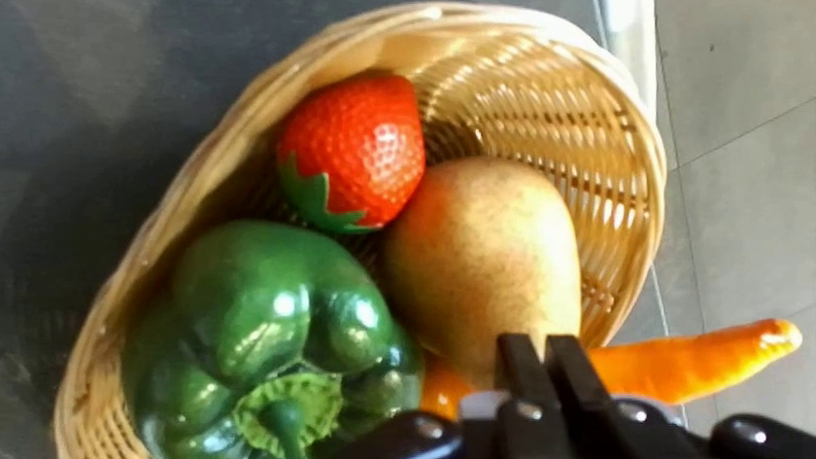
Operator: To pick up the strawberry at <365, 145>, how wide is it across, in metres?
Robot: 0.042 metres
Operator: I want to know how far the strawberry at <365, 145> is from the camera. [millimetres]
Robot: 190 millimetres
